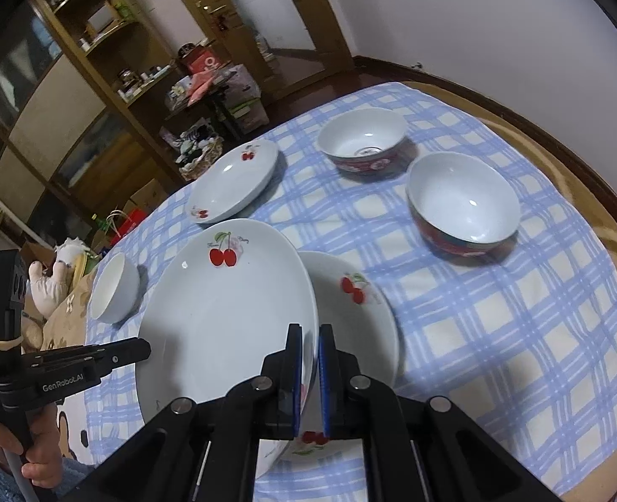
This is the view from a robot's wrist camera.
<question>The surface at <397, 51> is how far from the camera, in millimetres? No need to be exact.</question>
<answer>1212 millimeters</answer>
<question>Relative to the camera, is the surface at <409, 228> nearer than the surface at <342, 49>? Yes or no?</question>
<answer>yes</answer>
<question>How far into the scene is the surface at <493, 119>, counting from the camera, in millimetres? No need to be exact.</question>
<answer>302 millimeters</answer>
<question>The surface at <186, 211> is less than 200 millimeters from camera, true? Yes or no?</question>
<answer>no</answer>
<question>I need to know which of the surface at <256, 110> and the surface at <494, 133> is farther from the camera.</question>
<answer>the surface at <256, 110></answer>
